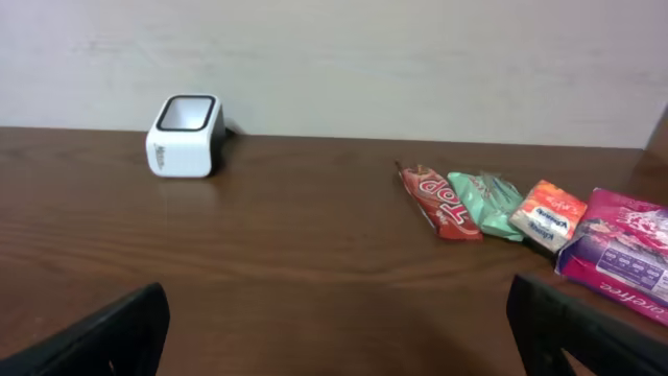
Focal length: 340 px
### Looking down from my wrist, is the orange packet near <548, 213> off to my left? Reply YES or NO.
NO.

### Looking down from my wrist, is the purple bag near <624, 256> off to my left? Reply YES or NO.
NO.

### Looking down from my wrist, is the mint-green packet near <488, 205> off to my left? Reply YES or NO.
NO.

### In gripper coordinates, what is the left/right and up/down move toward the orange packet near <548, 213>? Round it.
The in-plane displacement from the gripper axis to the orange packet near <548, 213> amounts to 22 centimeters to the right and 9 centimeters down.

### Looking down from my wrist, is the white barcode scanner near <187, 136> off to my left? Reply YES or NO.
YES.

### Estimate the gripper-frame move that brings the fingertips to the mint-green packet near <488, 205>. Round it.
The fingertips will meet the mint-green packet near <488, 205> after a gripper-frame move of 18 centimeters to the right, 11 centimeters down and 28 centimeters forward.

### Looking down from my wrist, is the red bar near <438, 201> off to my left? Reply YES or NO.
NO.

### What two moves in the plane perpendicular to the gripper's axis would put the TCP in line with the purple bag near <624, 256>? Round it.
To center the purple bag near <624, 256> on the tool axis, the gripper moves 25 centimeters to the right and 10 centimeters down.

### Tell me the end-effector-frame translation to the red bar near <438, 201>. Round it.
The hand-frame displacement from the fingertips to the red bar near <438, 201> is 13 centimeters to the right, 11 centimeters down and 29 centimeters forward.

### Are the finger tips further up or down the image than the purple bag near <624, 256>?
The finger tips are further down in the image.

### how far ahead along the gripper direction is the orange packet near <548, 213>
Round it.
Roughly 22 centimeters ahead of the tips.

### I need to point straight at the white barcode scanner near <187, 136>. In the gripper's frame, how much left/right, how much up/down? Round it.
Move the gripper 20 centimeters to the left and 6 centimeters down.

